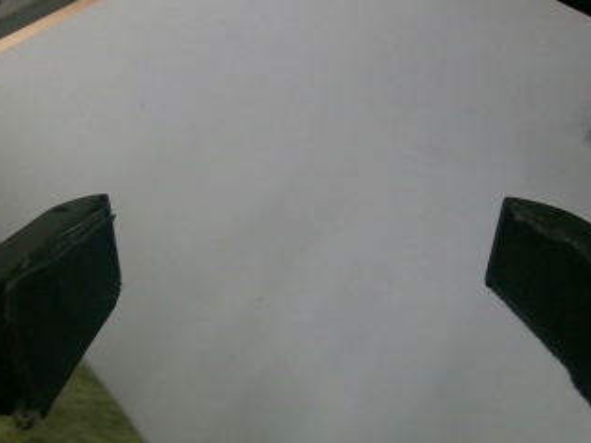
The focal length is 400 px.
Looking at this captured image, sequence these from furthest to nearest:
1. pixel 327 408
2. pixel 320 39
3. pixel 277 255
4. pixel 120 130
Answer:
pixel 320 39
pixel 120 130
pixel 277 255
pixel 327 408

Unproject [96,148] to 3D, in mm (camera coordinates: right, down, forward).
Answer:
(-141, -52, 278)

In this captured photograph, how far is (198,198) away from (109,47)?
170mm

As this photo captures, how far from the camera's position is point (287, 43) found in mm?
340

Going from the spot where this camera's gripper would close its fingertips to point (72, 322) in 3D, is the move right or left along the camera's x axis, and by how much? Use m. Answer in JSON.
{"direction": "left", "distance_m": 0.047}

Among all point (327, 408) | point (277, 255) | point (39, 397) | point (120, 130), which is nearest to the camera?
point (39, 397)

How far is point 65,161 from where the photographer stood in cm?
27.1

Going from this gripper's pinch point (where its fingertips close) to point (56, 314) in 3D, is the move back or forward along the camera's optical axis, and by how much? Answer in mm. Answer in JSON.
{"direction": "back", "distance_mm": 43}

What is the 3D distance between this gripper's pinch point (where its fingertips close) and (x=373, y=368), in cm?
14.1

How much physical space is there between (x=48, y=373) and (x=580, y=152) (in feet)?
1.168

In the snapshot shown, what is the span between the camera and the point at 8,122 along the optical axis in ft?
0.931

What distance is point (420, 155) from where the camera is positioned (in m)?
0.293

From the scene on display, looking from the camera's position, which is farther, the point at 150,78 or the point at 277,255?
the point at 150,78

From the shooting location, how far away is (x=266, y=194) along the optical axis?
0.270m

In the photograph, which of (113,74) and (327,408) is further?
(113,74)

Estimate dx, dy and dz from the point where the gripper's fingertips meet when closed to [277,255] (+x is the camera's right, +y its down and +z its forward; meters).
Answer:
(-0.016, 0.019, 0.138)

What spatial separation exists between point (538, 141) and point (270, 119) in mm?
201

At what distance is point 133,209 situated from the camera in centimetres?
25.7

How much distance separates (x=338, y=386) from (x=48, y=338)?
6.99 inches

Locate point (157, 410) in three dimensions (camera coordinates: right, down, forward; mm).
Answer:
(-71, 98, 204)

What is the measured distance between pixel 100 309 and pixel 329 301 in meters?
0.170

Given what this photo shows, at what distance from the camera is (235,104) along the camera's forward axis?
1.000ft

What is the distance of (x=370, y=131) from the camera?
300 millimetres

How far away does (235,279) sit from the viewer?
9.47 inches

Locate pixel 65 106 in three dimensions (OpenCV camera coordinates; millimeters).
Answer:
(-174, -87, 294)

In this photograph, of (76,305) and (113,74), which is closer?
(76,305)

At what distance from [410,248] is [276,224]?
87mm
